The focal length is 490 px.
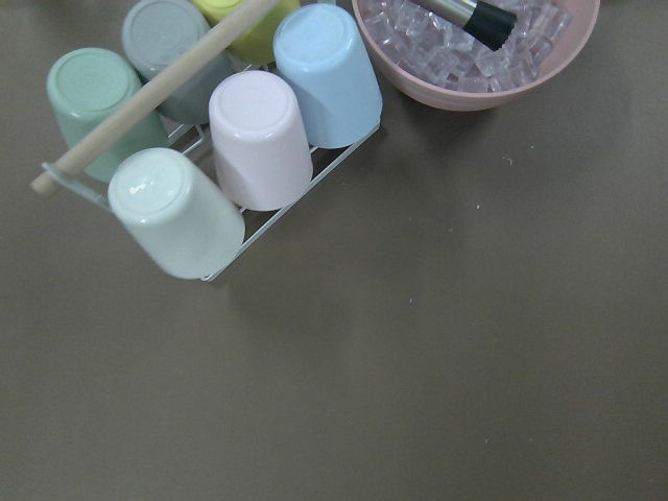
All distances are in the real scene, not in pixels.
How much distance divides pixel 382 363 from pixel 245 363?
0.126 meters

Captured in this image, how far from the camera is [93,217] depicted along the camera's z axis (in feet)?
1.563

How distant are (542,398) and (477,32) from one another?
30.9 cm

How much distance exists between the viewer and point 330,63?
1.048 ft

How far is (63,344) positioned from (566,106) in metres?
0.533

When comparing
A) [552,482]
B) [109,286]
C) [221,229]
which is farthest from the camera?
[109,286]

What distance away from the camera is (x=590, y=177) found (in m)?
0.458

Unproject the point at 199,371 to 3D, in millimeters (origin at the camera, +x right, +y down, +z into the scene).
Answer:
(-125, 109, 450)

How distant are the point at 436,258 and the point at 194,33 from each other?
0.275 m

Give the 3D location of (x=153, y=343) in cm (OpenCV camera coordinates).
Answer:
(-16.9, 8.5, 45.5)

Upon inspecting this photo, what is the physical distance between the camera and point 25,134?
0.493 metres

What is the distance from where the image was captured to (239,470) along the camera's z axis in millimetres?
435

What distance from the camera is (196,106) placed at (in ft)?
1.219

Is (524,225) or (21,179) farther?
(21,179)

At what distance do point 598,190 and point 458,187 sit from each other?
130mm

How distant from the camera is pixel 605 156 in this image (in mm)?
461

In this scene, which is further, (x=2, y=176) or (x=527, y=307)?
(x=2, y=176)

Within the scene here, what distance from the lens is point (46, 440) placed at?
1.469 ft

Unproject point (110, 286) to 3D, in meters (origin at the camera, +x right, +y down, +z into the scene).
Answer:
(-0.215, 0.032, 0.466)

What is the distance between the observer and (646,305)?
1.438 ft

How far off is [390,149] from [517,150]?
0.120 meters

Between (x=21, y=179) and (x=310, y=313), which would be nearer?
(x=310, y=313)

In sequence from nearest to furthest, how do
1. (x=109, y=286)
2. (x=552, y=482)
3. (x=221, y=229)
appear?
(x=221, y=229)
(x=552, y=482)
(x=109, y=286)
